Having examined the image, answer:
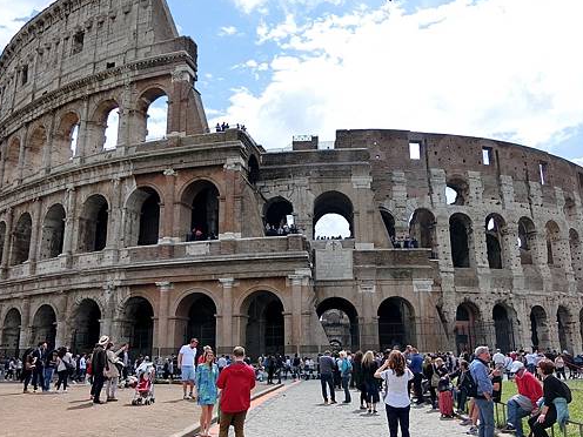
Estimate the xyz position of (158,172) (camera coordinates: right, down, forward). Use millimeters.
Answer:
(-6378, -2227, 25552)

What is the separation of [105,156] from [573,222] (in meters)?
29.6

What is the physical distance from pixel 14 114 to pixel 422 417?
30838 mm

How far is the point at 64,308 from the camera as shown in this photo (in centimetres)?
2589

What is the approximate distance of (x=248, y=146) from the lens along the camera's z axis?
86.4 ft

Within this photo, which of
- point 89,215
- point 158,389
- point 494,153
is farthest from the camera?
point 494,153

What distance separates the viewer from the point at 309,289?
2269 centimetres

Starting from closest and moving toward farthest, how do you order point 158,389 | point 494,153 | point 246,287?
point 158,389, point 246,287, point 494,153

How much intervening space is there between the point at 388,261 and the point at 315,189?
17.5 ft

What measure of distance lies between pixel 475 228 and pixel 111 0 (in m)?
24.6

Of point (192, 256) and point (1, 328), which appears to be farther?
point (1, 328)

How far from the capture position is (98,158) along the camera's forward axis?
2747 cm

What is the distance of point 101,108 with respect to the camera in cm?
2857

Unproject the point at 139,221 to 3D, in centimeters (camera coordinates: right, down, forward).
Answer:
(-755, 14, 2659)

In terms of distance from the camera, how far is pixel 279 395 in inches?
614

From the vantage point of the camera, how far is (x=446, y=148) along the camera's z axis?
31.9 m

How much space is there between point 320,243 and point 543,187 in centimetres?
1700

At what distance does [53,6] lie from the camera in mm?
32649

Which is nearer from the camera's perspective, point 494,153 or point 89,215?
point 89,215

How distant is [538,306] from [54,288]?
1049 inches

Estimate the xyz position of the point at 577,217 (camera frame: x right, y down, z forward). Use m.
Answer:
(19.27, -0.04, 35.52)

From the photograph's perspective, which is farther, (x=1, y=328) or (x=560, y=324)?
(x=560, y=324)

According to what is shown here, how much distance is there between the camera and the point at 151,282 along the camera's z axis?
2428 centimetres
